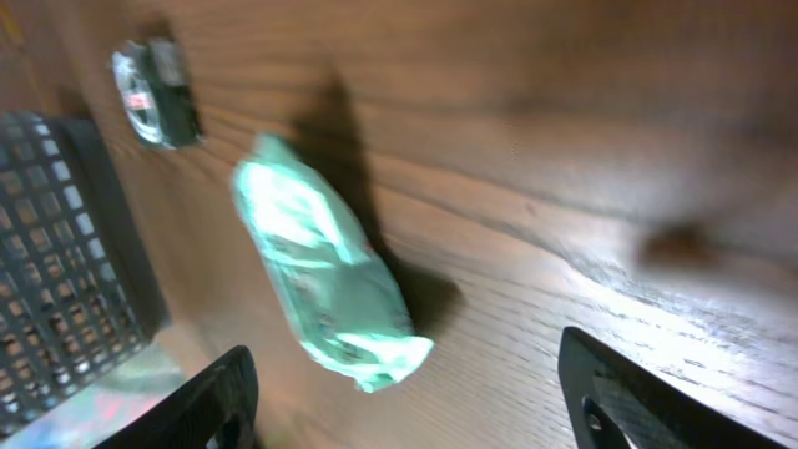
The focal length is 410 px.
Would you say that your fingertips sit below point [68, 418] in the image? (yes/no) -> No
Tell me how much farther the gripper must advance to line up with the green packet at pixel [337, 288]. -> About 6.1 centimeters
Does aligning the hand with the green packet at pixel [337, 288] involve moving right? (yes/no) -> No
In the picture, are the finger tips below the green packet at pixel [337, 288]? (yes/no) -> Yes
